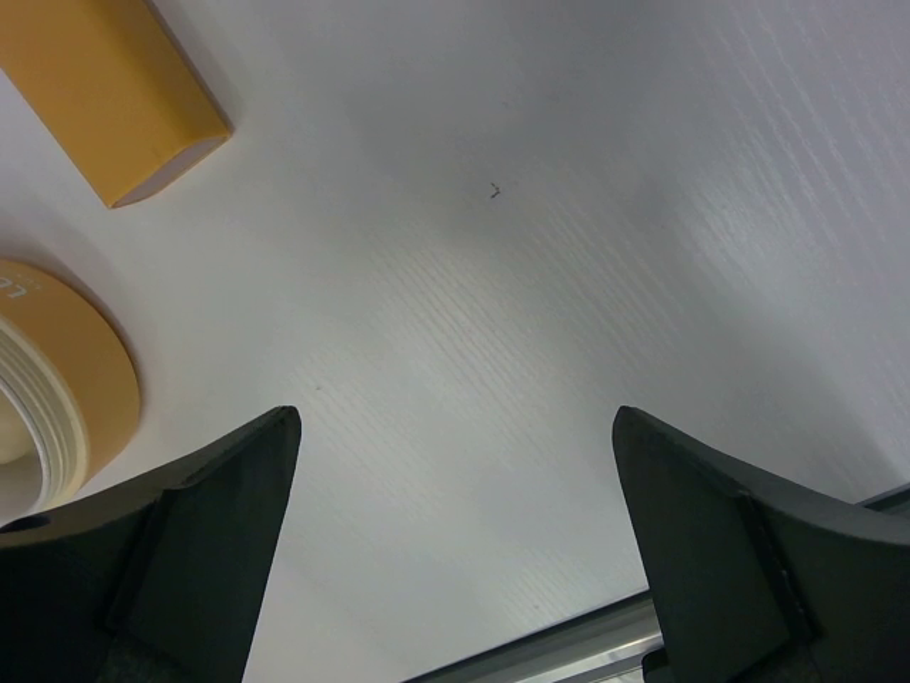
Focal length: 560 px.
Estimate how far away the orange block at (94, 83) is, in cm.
19.4
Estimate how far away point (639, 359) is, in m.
0.213
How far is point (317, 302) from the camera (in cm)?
22.9
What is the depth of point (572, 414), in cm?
22.9
